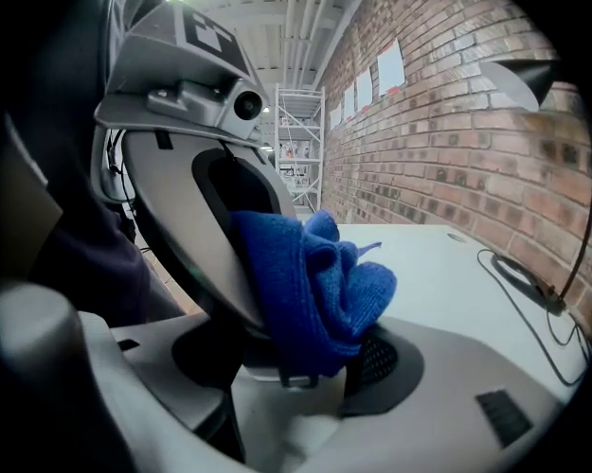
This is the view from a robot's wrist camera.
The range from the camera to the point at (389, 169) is 609 millimetres.
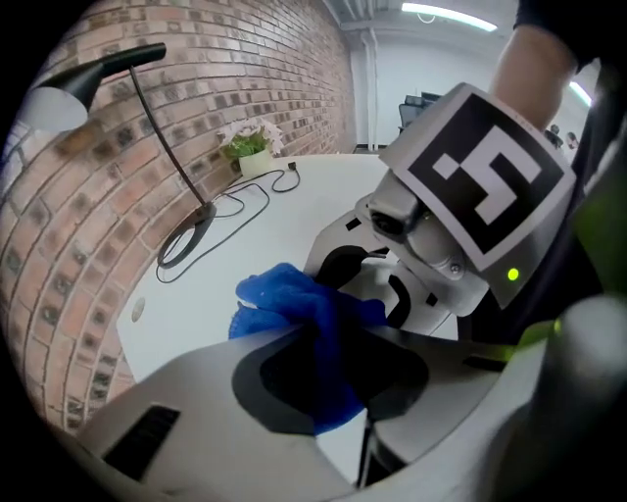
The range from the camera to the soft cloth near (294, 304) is 106 millimetres.
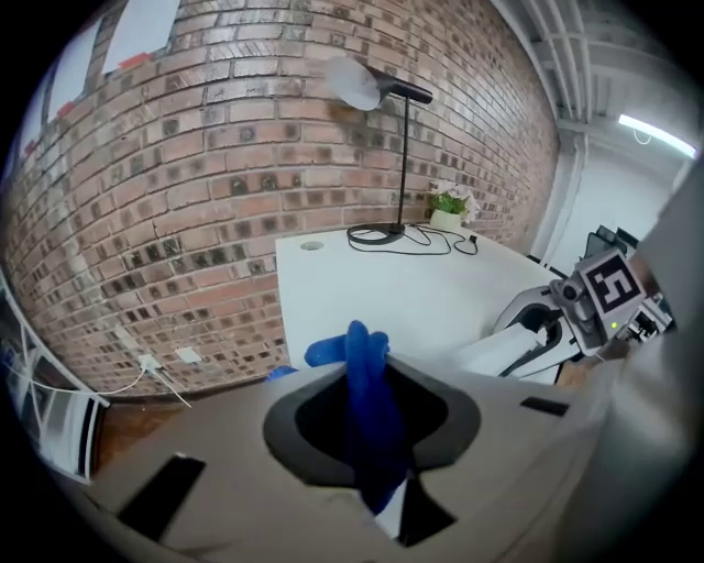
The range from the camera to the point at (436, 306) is 258 millimetres.
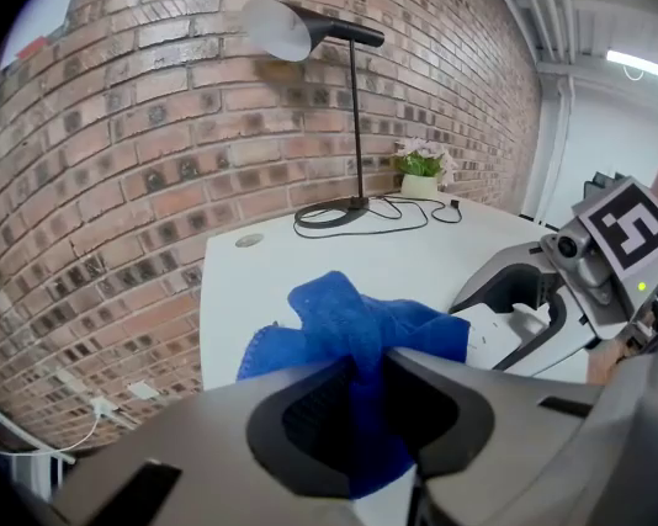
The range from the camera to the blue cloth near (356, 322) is 103 millimetres.
